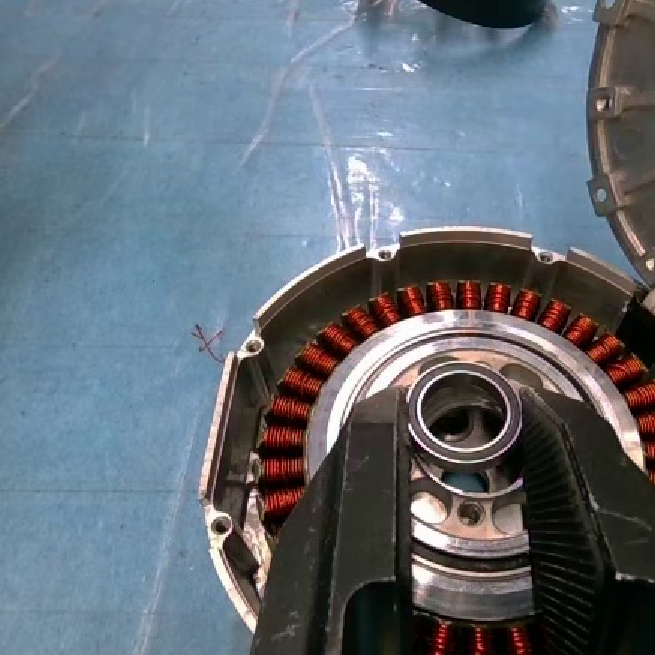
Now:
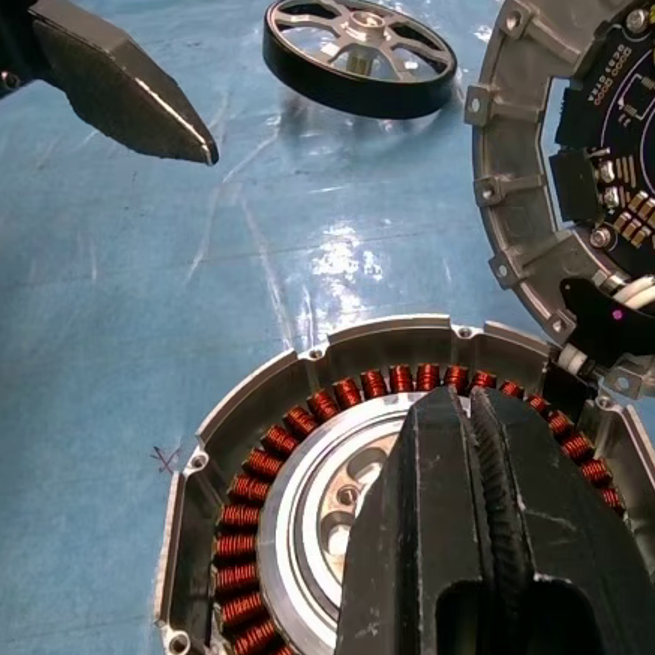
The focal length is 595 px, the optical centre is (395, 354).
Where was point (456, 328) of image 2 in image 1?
[536, 251]
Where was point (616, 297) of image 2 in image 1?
out of view
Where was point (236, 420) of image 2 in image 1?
[294, 307]
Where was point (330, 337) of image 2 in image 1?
[402, 240]
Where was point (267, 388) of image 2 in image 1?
[330, 280]
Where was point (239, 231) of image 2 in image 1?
[303, 118]
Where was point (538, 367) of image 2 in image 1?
[618, 306]
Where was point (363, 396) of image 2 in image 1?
[428, 307]
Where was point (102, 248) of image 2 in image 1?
[157, 112]
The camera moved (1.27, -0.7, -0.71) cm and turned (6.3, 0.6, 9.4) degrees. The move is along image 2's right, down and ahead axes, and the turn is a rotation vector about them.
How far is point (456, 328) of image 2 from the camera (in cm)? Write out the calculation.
In image 1: (536, 251)
Lens distortion: small
Without the rotation = (536, 251) rotated by (-6.3, -0.6, -9.4) degrees = (514, 297)
Disparity in x = 514 - 456 = 58 px
Pixels from centre = 514 - 395 = 119 px
Depth = (focal length * move right - pixels from centre * move ahead) / disparity = (595 * 1.27 - 119 * (-0.71)) / 58 = (755.65 - (-84.49)) / 58 = 840.14 / 58 = 14.5 cm
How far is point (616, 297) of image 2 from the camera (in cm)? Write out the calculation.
In image 1: out of view, so can't triangulate
Estimated depth: about 11.6 cm
